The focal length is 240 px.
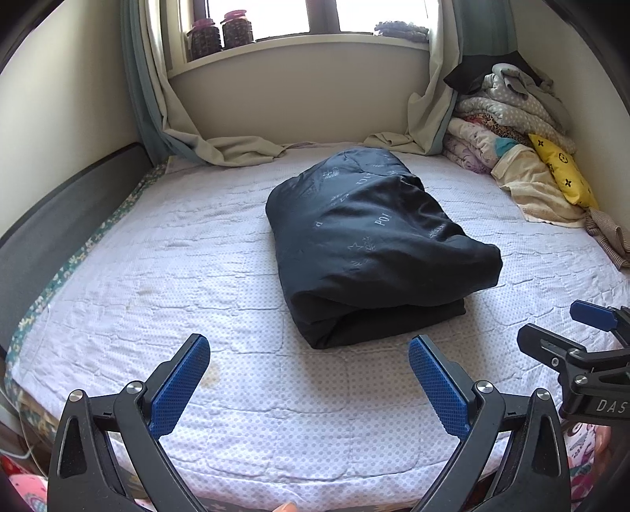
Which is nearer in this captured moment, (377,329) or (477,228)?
(377,329)

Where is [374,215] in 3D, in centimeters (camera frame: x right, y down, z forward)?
(7.6, -5.9, 26.2)

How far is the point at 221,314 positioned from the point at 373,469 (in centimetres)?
27.8

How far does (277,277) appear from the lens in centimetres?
38.2

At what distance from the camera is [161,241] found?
51.6cm

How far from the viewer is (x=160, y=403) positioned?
61mm

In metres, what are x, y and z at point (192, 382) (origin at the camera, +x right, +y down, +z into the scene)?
(-0.049, 0.049, 0.087)

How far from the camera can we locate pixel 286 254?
0.294 metres

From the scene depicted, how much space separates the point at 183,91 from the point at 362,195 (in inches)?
42.96

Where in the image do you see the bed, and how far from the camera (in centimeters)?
(157, 275), 40.7 centimeters

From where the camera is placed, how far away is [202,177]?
81.7cm

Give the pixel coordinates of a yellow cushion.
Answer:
(558, 169)

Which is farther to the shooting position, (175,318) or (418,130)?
(418,130)

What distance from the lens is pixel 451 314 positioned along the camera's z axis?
0.274 m

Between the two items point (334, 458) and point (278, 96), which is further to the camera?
point (278, 96)

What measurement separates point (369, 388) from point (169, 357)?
0.824ft

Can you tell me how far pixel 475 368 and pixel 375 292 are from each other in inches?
6.64

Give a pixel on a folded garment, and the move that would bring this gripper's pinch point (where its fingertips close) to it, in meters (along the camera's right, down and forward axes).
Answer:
(374, 244), offset (0.067, -0.057, 0.102)

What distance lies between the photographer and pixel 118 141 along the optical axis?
29.18 inches

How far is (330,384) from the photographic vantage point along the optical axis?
247 millimetres
